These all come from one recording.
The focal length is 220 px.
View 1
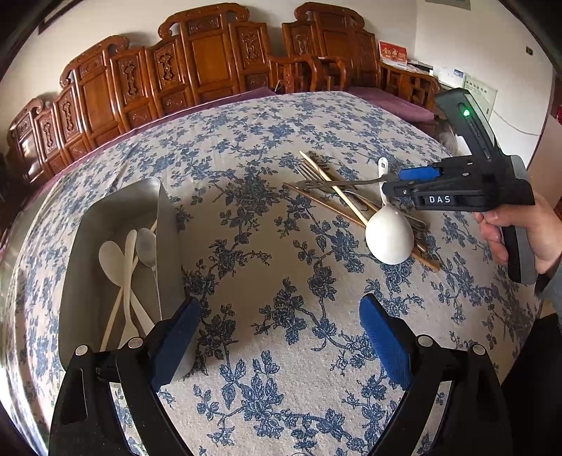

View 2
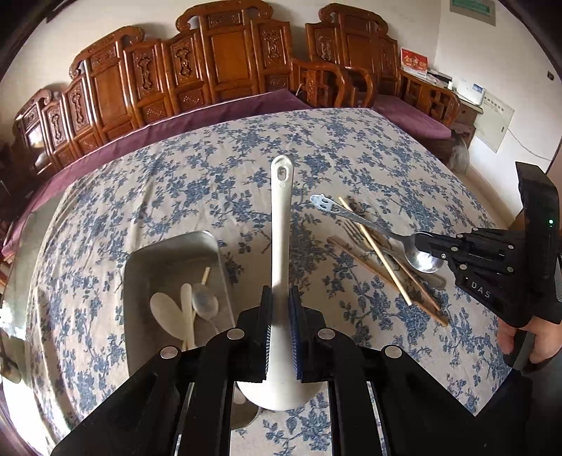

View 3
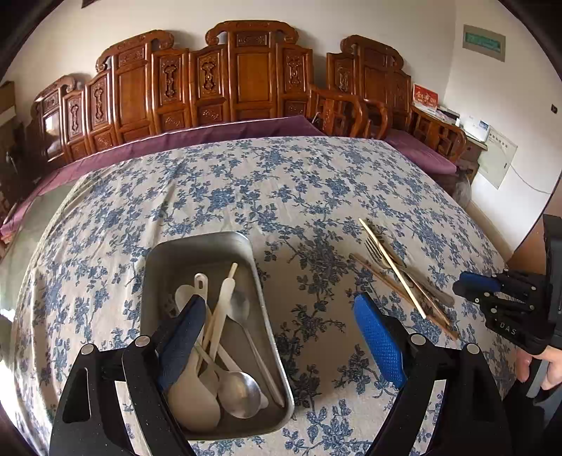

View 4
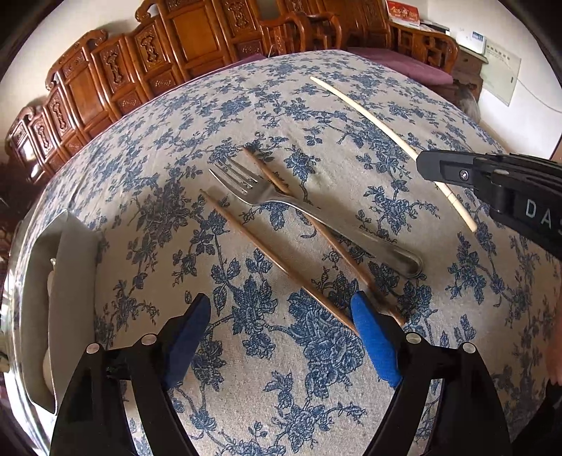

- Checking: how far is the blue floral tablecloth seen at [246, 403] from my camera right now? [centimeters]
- 9.7 cm
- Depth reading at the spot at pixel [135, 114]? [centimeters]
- 38.7 cm
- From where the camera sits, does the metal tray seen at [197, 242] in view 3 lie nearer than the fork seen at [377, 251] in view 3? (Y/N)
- Y
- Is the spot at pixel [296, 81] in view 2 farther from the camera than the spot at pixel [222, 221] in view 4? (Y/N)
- Y
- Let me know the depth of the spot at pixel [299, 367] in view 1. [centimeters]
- 13.9 cm
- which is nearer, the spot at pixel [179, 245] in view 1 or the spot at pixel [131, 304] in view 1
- the spot at pixel [131, 304] in view 1
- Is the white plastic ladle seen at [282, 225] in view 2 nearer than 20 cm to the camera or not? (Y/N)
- Y
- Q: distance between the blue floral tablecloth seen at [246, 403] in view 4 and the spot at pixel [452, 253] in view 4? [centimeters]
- 17.0 cm
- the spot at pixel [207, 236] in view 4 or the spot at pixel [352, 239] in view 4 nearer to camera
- the spot at pixel [352, 239] in view 4
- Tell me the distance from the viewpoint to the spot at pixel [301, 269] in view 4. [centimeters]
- 13.5 cm
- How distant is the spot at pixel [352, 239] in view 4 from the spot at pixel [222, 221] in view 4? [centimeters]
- 9.7 cm
